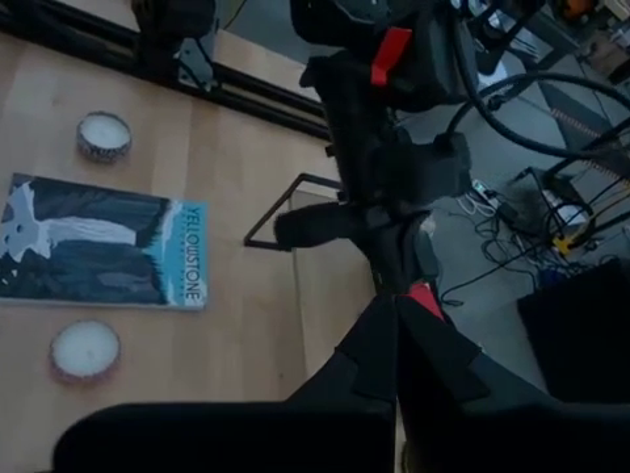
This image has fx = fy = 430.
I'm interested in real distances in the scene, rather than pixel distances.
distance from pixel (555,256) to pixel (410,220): 95 in
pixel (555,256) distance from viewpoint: 94 in
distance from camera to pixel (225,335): 22 in
